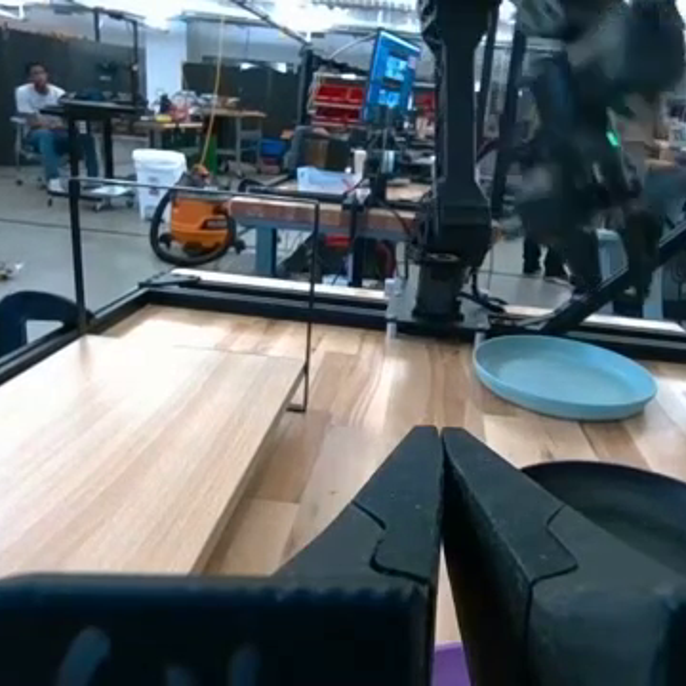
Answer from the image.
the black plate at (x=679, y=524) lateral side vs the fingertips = Right.
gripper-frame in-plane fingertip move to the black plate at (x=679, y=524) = Right 18.6 centimeters, down 20.0 centimeters.
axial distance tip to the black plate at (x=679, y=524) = 25.5 centimeters.
